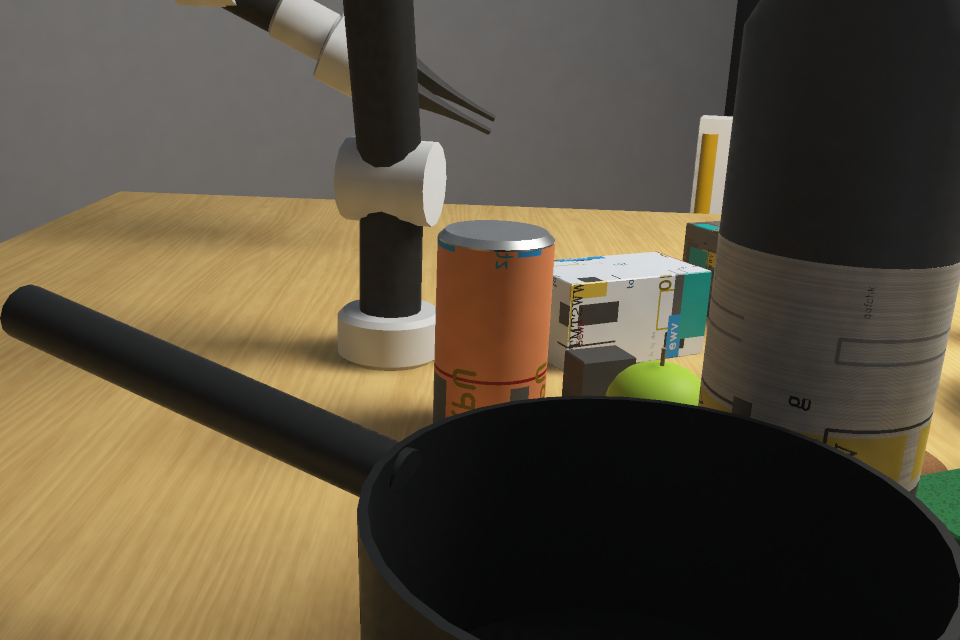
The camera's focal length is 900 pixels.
[INFO] more distant: the can at (x=491, y=314) or the box at (x=628, y=306): The box
[INFO] range offset point (x=664, y=147) behind point (x=842, y=272): 441.4 cm
[INFO] camera range to point (x=929, y=461): 51.6 cm
[INFO] closest between point (x=855, y=403) and point (x=502, y=227): Point (x=855, y=403)
[INFO] viewer distance to point (x=245, y=417): 30.7 cm
[INFO] lens-to-point (x=231, y=422) distance: 30.9 cm
[INFO] the can at (x=491, y=314) ↔ the box at (x=628, y=306) distance: 19.0 cm
